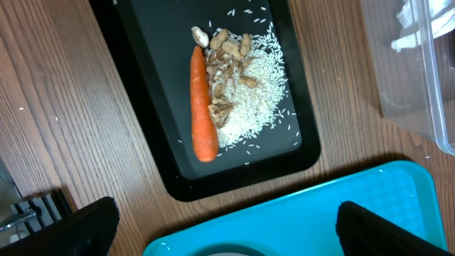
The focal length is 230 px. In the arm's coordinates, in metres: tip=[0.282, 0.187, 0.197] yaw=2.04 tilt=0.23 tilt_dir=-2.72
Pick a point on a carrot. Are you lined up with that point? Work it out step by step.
Carrot: pixel (204, 135)
Spot straight below the gripper: (226, 123)
Error right in the picture ≈ -0.026 m
Error up in the picture ≈ -0.014 m
Picture right, in the arm's axes = (cos(yaw), sin(yaw)) = (cos(2.04), sin(2.04)) = (-0.452, 0.892)
Picture up, in the arm's axes = (-sin(yaw), cos(yaw)) = (-0.892, -0.452)
Move = error right × picture right + error up × picture up = -0.026 × (-0.452, 0.892) + (-0.014) × (-0.892, -0.452) = (0.024, -0.017) m
Target = tip + move = (0.282, 0.187) + (0.024, -0.017) = (0.306, 0.170) m
Distance to move = √(0.024² + (-0.017)²) = 0.029 m
Lined up (within 0.02 m)? 0.029 ≥ 0.02, so no
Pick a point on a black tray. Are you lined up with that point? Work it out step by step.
Black tray: pixel (146, 25)
Spot straight below the gripper: (226, 123)
Error right in the picture ≈ -0.095 m
Error up in the picture ≈ 0.110 m
Picture right, in the arm's axes = (cos(yaw), sin(yaw)) = (cos(2.04), sin(2.04)) = (-0.452, 0.892)
Picture up, in the arm's axes = (-sin(yaw), cos(yaw)) = (-0.892, -0.452)
Move = error right × picture right + error up × picture up = -0.095 × (-0.452, 0.892) + 0.110 × (-0.892, -0.452) = (-0.055, -0.134) m
Target = tip + move = (0.282, 0.187) + (-0.055, -0.134) = (0.227, 0.053) m
Distance to move = √((-0.055)² + (-0.134)²) = 0.145 m
Lined up (within 0.02 m)? 0.145 ≥ 0.02, so no
